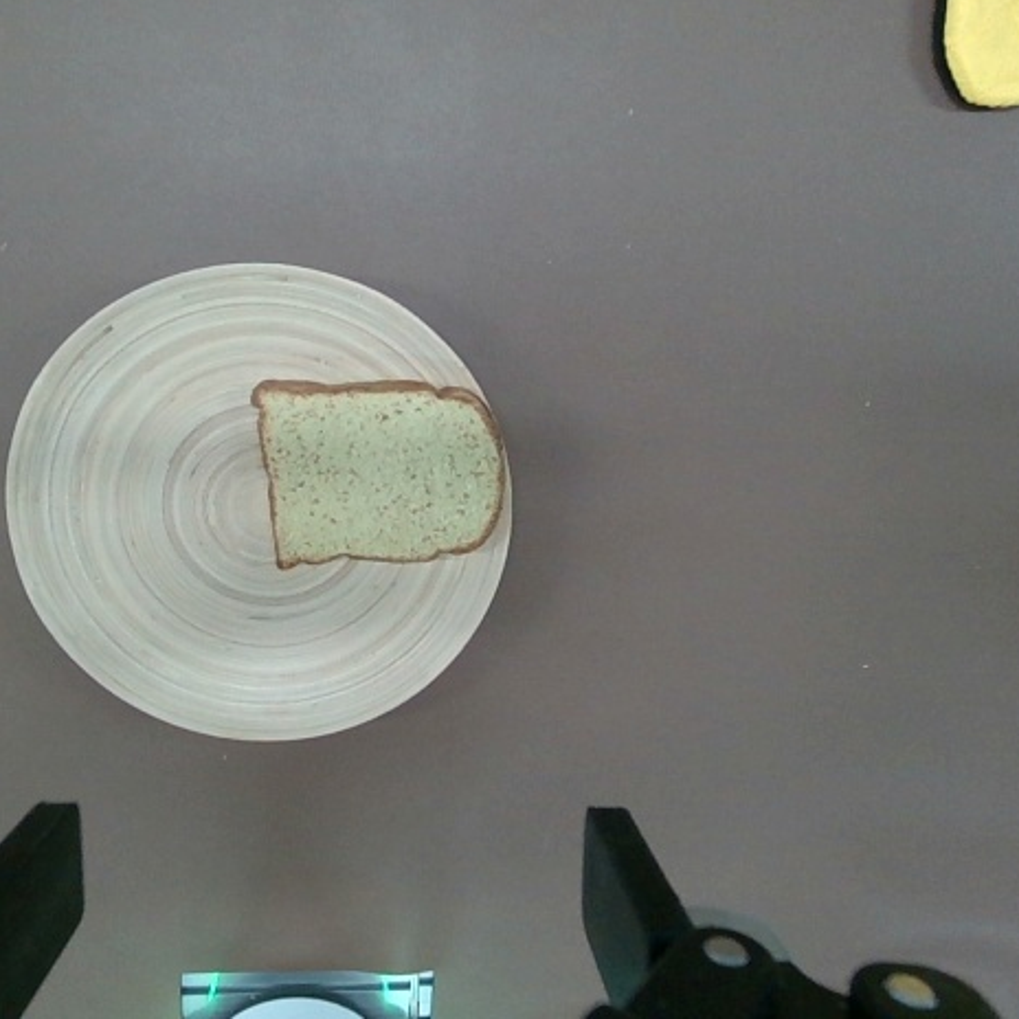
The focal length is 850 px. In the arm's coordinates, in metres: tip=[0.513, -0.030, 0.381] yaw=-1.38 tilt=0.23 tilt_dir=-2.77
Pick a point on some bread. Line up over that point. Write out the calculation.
Bread: at (387, 471)
Spot straight below the gripper: (345, 424)
Offset right in the picture ~ 0.024 m
Offset up in the picture ~ -0.029 m
Picture right, in the arm's axes = (cos(yaw), sin(yaw)) = (cos(-1.38), sin(-1.38)) = (0.190, -0.982)
Picture up, in the arm's axes = (-sin(yaw), cos(yaw)) = (0.982, 0.190)
Move = offset right * picture right + offset up * picture up = 0.024 * (0.190, -0.982) + (-0.029) * (0.982, 0.190) = (-0.024, -0.029) m
New position = tip + move = (0.513, -0.030) + (-0.024, -0.029) = (0.489, -0.059) m
Distance to move = sqrt((-0.024)**2 + (-0.029)**2) = 0.038 m
Lined up before the move (within 0.02 m)? 0.038 >= 0.02, so no
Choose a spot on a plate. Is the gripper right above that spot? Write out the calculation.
Plate: at (137, 479)
Spot straight below the gripper: (345, 424)
Offset right in the picture ~ -0.129 m
Offset up in the picture ~ -0.037 m
Picture right, in the arm's axes = (cos(yaw), sin(yaw)) = (cos(-1.38), sin(-1.38)) = (0.190, -0.982)
Picture up, in the arm's axes = (-sin(yaw), cos(yaw)) = (0.982, 0.190)
Move = offset right * picture right + offset up * picture up = -0.129 * (0.190, -0.982) + (-0.037) * (0.982, 0.190) = (-0.061, 0.120) m
New position = tip + move = (0.513, -0.030) + (-0.061, 0.120) = (0.452, 0.090) m
Distance to move = sqrt((-0.061)**2 + 0.120**2) = 0.135 m
Lined up (within 0.02 m)? 0.135 >= 0.02, so no
